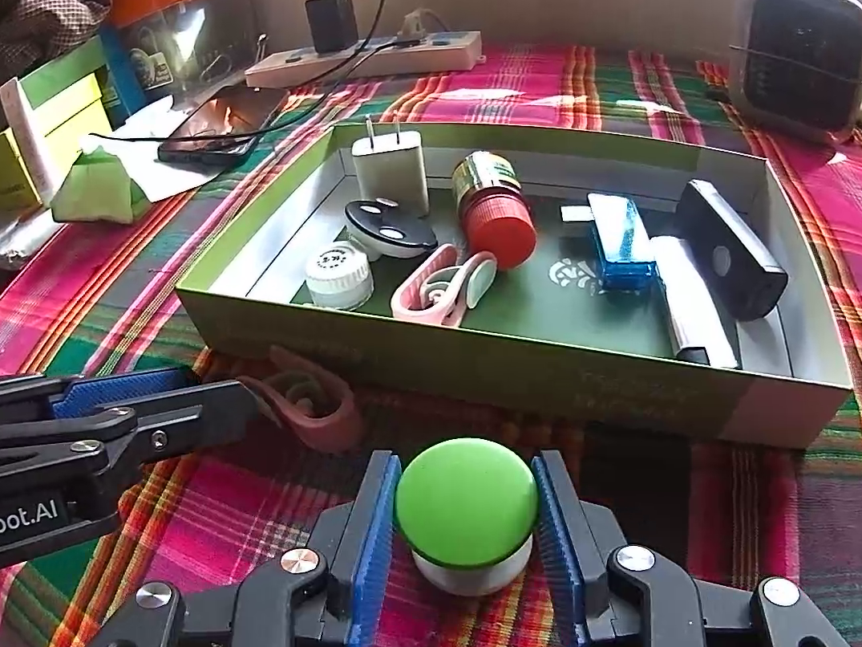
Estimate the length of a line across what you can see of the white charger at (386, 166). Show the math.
Real span ≈ 3.3 cm
Edges: (355, 170), (423, 163)
Span in the image = √((423 - 355)² + (170 - 163)²) = 68 px
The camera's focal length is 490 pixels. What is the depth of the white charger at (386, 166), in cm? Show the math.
Distance from the camera = focal length · real span / span in the image = 490 · 3.3 / 68 = 23.8 cm
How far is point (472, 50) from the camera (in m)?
0.42
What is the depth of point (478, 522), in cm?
10.3
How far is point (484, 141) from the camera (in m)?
0.24
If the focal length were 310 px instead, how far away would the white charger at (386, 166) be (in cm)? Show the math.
Distance from the camera = focal length · real span / span in the image = 310 · 3.3 / 68 = 15.0 cm
